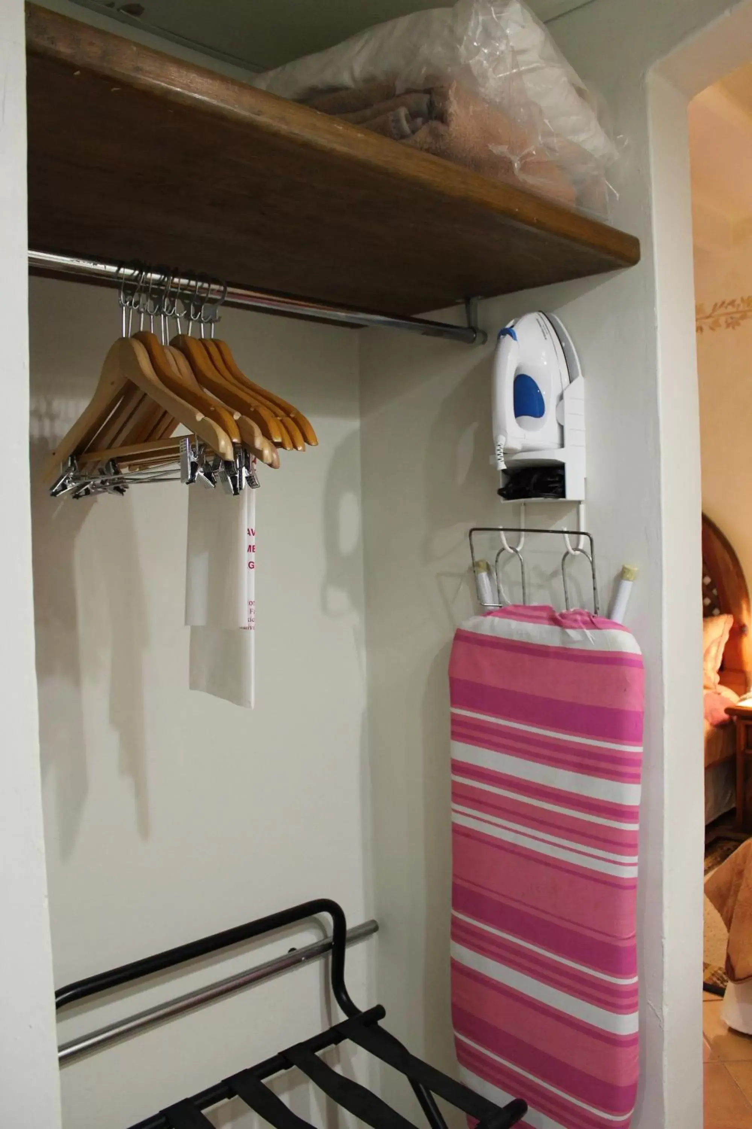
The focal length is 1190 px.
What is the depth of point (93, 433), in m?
1.627
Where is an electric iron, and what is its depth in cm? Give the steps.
Position in the image: (538, 405)
Endpoints: (531, 313), (533, 496)
Span in the image = sqrt((533 - 531)^2 + (496 - 313)^2) = 183 px
Actual span: about 28.1 cm
Distance from the camera = focal length * actual span / span in the image = 1190 * 28.1 / 183 = 182.7 cm
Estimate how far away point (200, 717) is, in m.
1.990
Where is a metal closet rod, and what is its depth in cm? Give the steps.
Position in the image: (269, 302)
Endpoints: (28, 261), (485, 339)
Span in the image = sqrt((485 - 28)^2 + (339 - 261)^2) = 464 px
Actual span: about 66.2 cm
Distance from the camera = focal length * actual span / span in the image = 1190 * 66.2 / 464 = 169.8 cm
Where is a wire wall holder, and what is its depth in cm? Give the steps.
Position in the image: (493, 571)
Endpoints: (472, 568), (594, 557)
Span in the image = sqrt((594 - 472)^2 + (568 - 557)^2) = 122 px
Actual span: about 20.3 cm
Distance from the camera = focal length * actual span / span in the image = 1190 * 20.3 / 122 = 198.0 cm
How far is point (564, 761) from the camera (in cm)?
181.4
